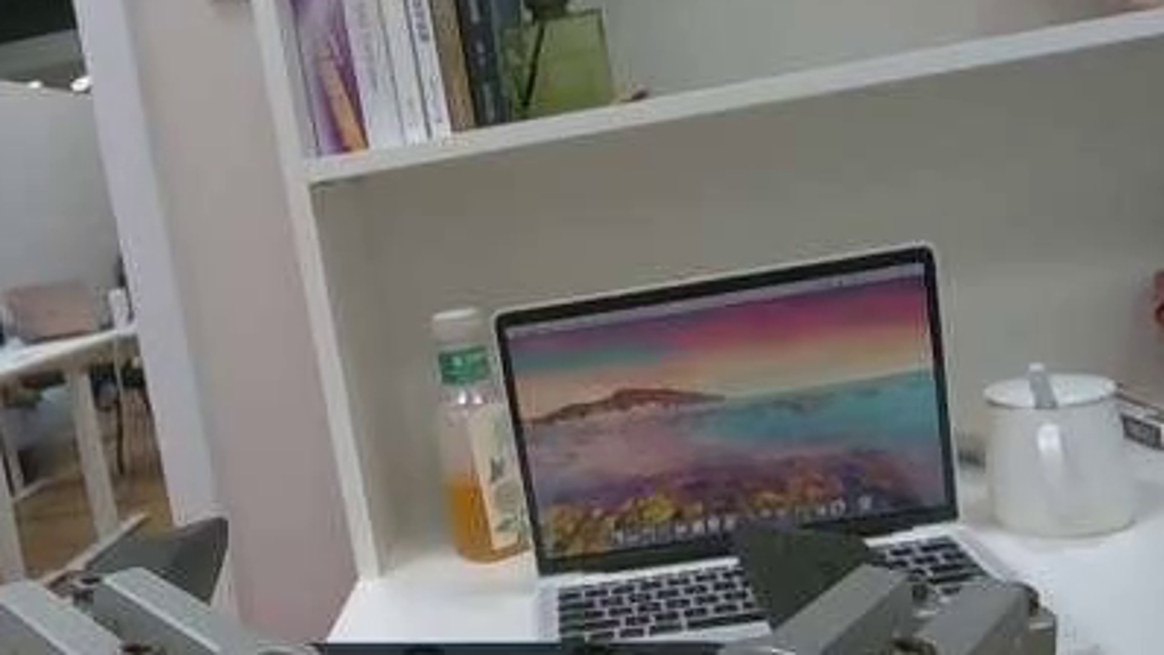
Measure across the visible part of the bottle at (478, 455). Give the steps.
Actual size ≈ 20.1 cm
Endpoints: (462, 312), (491, 559)
Apparent size = √((491 - 462)² + (559 - 312)²) = 249 px
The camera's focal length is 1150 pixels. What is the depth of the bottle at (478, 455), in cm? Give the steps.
Depth = focal length × actual size / apparent size = 1150 × 20.1 / 249 = 92.8 cm
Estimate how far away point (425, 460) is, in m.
1.17
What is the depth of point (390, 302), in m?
1.16
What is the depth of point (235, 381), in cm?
120.4
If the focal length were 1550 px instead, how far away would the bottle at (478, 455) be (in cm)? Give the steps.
Depth = focal length × actual size / apparent size = 1550 × 20.1 / 249 = 125.1 cm
